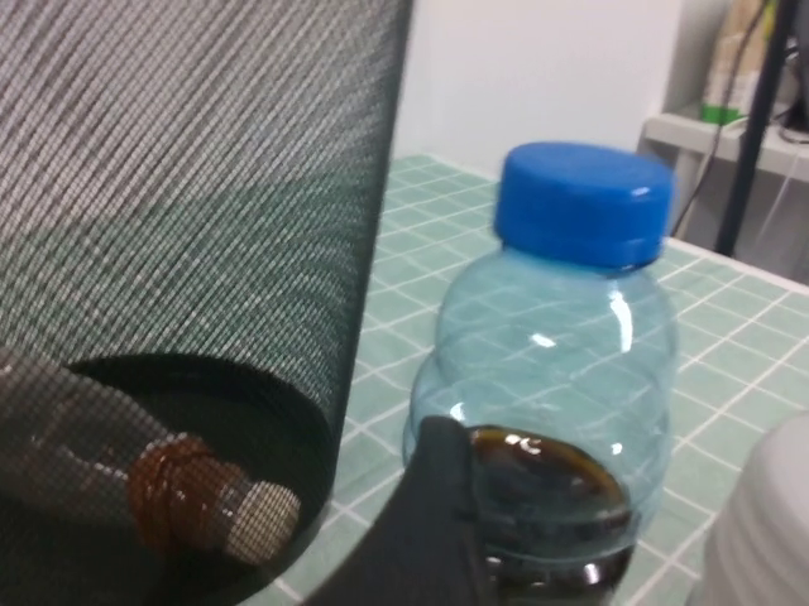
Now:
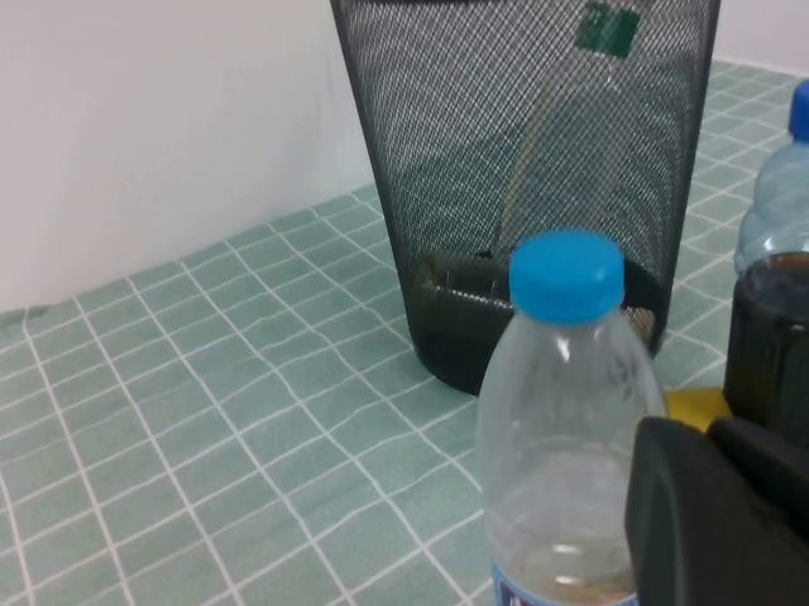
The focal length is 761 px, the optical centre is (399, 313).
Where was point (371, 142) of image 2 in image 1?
out of view
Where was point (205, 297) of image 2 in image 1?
out of view
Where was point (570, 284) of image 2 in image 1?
out of view
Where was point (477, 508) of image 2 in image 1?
out of view
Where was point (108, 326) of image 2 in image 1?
out of view
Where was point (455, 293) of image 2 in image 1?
out of view
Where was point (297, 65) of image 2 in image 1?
out of view
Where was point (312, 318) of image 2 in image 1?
out of view
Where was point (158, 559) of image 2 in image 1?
out of view
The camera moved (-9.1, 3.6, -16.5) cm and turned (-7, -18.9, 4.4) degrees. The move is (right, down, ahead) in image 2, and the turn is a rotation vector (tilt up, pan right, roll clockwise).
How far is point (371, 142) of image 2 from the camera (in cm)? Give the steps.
In image 1: out of view, so can't triangulate
Depth ≈ 44.1 cm
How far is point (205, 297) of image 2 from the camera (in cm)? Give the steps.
In image 1: out of view, so can't triangulate
Depth ≈ 65.7 cm
